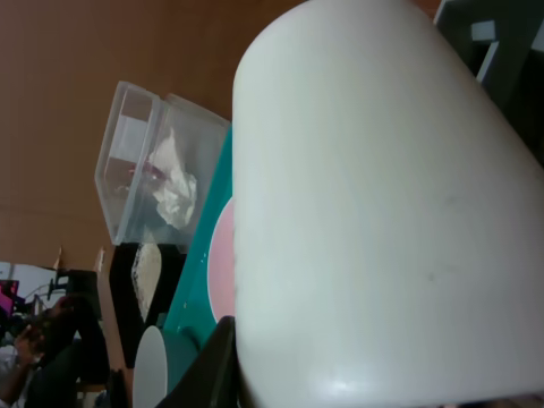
the surface at (84, 126) depth estimate (centimeters)	85.8
farther target (the surface at (49, 144), the surface at (168, 189))	surface at (49, 144)
estimated 3D distance, the surface at (19, 275) to the surface at (49, 144) (centimeters)	245.1
the surface at (452, 282) depth (from camera) (centimeters)	6.3
the surface at (227, 160)/the surface at (282, 319) closer to camera	surface at (282, 319)
estimated 3D distance, the surface at (452, 282) to the surface at (227, 160) (centimeters)	38.2
distance from camera to the surface at (19, 275) (centimeters)	271.0
